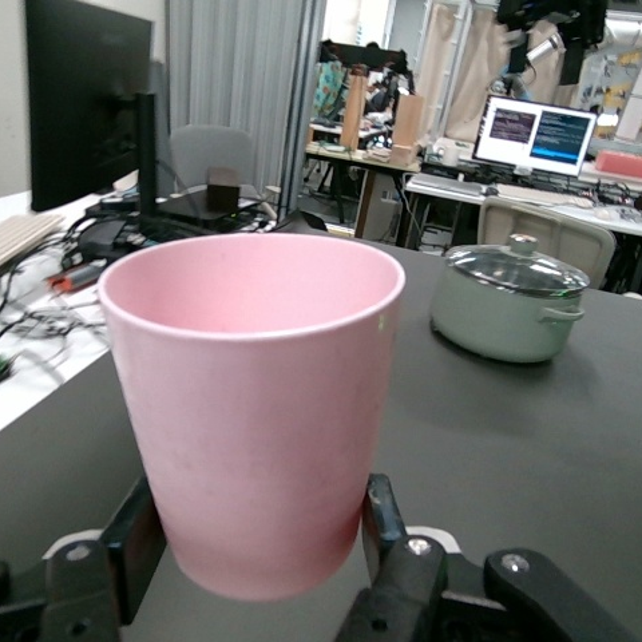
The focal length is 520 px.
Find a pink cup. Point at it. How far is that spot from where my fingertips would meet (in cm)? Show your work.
Where the fingertips would meet: at (264, 522), depth ~ 16.4 cm
Pink cup: at (253, 340), depth ~ 8.9 cm
Forward = object depth - fingertip depth = 8.9 - 16.4 = -7.5 cm
Right of the fingertips ~ 0.3 cm
Down from the fingertips ~ -6.0 cm
Total distance = sqrt(forward**2 + right**2 + down**2) = sqrt((-7.5)**2 + 0.3**2 + (-6.0)**2) = 9.6 cm
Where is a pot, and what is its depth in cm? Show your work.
Location: (508, 300)
Edges: (439, 279), (582, 315)
Size in pixels = sqrt((582 - 439)**2 + (315 - 279)**2) = 147 px
Actual size ~ 23.1 cm
Distance from the camera = focal length * actual size / size in pixels = 520 * 23.1 / 147 = 81.7 cm
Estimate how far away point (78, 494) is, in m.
0.512
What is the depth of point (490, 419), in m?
0.724
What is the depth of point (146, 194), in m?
1.056
